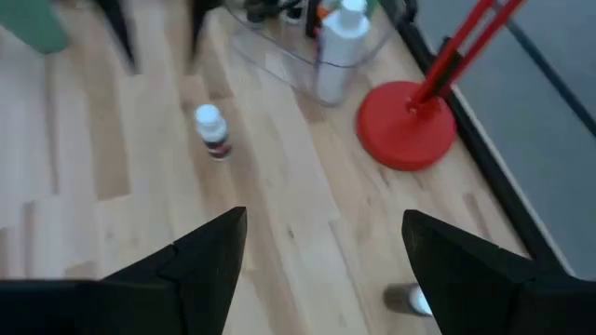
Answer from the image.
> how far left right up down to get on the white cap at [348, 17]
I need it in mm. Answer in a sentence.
Aligning the claw with the white cap at [348, 17] in the gripper's own frame takes 45 mm to the right and 97 mm up.
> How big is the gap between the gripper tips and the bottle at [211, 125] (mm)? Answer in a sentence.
From the end effector fingertips to the bottle at [211, 125] it is 273 mm.
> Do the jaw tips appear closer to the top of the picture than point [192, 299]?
Yes.
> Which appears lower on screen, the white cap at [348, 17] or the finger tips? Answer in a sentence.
In the frame, the finger tips appear lower than the white cap at [348, 17].
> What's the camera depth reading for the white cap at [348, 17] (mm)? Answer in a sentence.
The camera's distance to the white cap at [348, 17] comes out to 341 mm.
